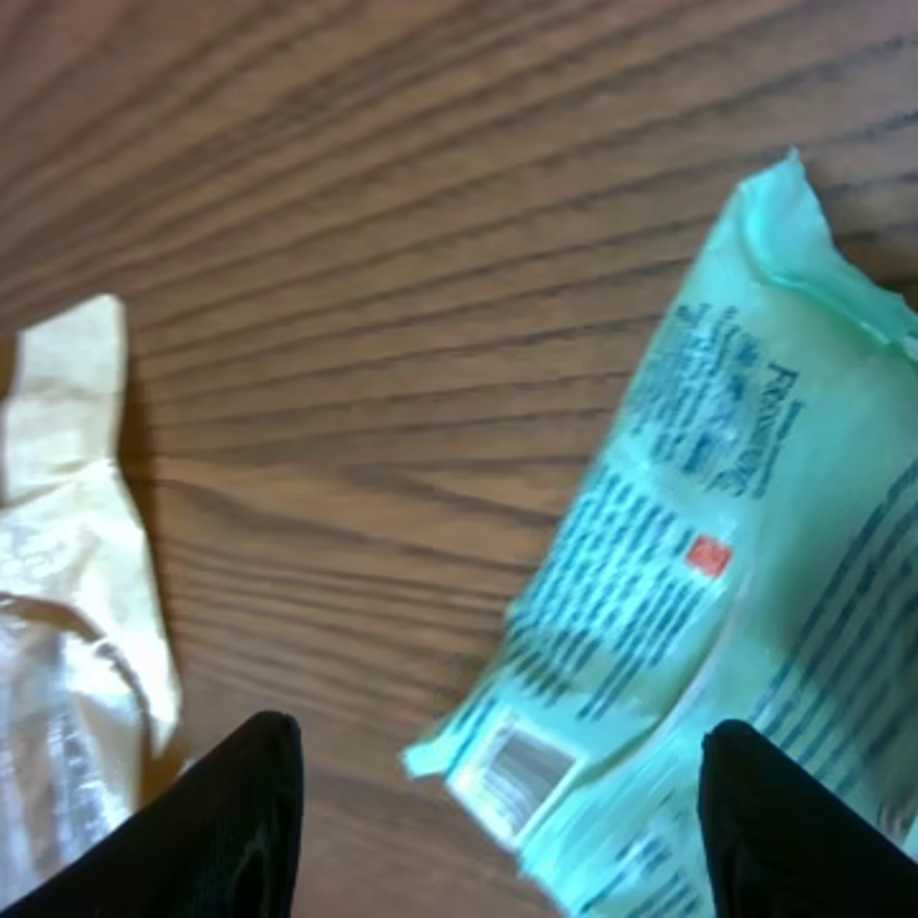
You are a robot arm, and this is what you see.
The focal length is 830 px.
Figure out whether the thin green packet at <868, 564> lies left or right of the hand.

Right

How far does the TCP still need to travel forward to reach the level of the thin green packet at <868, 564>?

0.013 m

